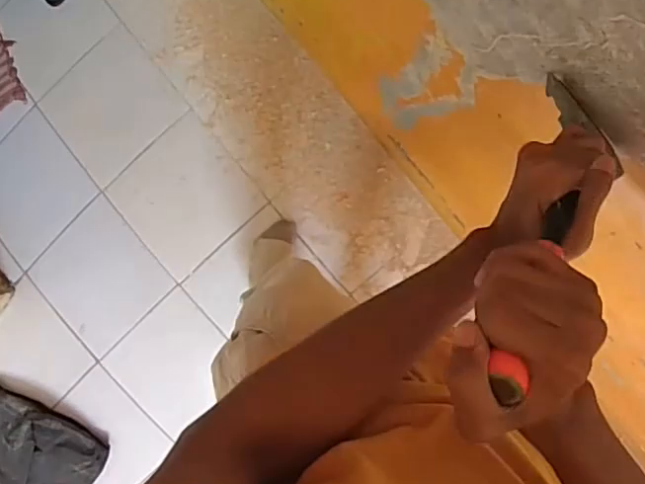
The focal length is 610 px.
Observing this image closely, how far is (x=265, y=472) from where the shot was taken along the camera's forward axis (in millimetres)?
343

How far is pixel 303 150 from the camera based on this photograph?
1.466 meters

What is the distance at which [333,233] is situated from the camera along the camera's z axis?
1470 mm

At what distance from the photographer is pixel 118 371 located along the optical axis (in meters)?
1.473

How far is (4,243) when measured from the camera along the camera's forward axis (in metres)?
1.462

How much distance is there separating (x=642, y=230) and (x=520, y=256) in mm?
332

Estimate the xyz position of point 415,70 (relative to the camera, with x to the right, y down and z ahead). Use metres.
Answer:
(0.127, -0.245, 0.839)

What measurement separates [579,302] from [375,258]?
1197mm

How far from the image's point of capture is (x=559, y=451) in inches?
13.47

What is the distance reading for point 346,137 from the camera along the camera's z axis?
1459mm

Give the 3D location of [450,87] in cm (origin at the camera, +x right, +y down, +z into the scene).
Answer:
(16.3, -20.3, 76.4)

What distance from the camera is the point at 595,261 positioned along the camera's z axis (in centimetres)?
76.6

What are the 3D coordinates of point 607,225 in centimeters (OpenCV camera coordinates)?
(32.5, -2.1, 64.6)

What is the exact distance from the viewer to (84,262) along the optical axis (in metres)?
1.466
